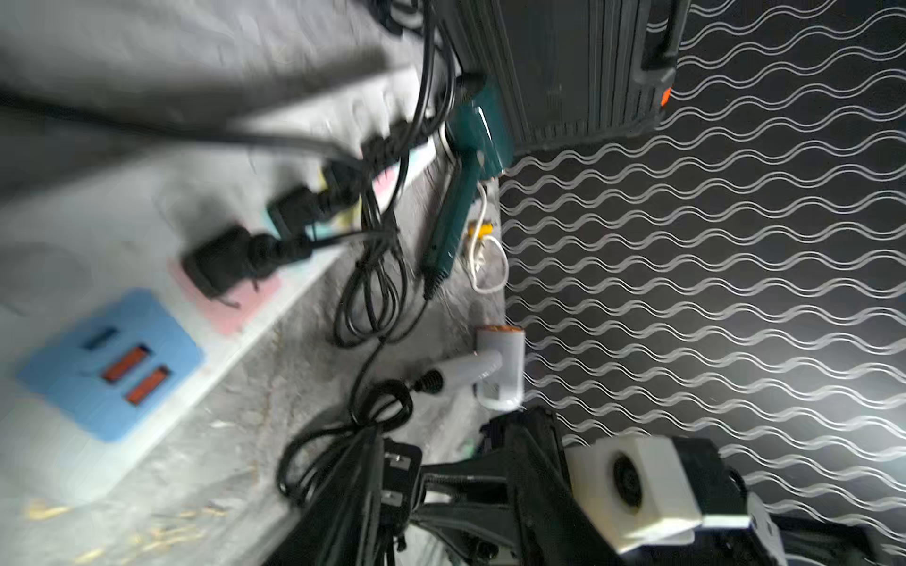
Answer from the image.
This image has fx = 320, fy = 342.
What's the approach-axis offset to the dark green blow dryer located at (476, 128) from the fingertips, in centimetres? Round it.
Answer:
34 centimetres in the pointing direction.
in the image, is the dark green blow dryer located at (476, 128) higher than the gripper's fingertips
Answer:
Yes.
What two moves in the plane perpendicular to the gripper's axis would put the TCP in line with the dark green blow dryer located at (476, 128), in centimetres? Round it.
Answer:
Shift 4 centimetres to the right and 6 centimetres up.
